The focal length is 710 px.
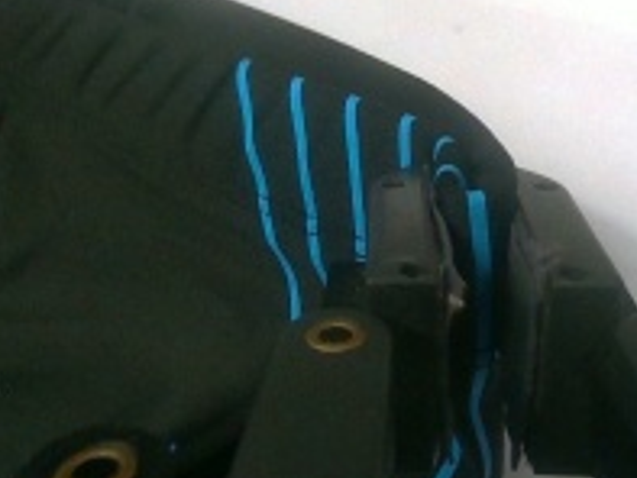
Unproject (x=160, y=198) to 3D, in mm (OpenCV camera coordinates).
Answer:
(-41, -11, 192)

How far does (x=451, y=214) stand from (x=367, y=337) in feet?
0.115

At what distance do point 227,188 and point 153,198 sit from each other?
0.022 metres

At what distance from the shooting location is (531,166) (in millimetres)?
186

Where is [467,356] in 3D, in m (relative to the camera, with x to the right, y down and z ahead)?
(0.021, 0.016, 0.096)

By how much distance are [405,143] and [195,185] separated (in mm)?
63

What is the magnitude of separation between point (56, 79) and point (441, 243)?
0.549ft

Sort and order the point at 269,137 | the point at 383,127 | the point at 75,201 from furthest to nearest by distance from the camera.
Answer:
the point at 75,201 → the point at 269,137 → the point at 383,127

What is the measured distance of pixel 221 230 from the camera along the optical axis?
18.3cm

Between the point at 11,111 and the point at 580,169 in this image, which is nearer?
the point at 580,169

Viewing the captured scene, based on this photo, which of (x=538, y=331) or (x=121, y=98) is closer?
(x=538, y=331)

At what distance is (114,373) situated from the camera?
0.570 feet

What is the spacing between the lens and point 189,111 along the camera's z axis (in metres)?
0.191

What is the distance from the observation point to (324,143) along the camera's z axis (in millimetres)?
169

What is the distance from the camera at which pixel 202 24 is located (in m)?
0.201

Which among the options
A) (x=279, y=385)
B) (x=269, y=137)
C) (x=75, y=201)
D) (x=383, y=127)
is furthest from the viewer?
(x=75, y=201)

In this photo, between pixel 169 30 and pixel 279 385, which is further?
pixel 169 30

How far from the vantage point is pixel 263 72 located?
0.600 ft

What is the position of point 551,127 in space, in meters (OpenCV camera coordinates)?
(0.065, -0.031, 0.190)

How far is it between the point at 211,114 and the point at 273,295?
2.06 inches

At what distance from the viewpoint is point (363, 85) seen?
16.5cm

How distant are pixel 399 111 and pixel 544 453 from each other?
95 mm

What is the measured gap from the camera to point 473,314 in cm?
9.6
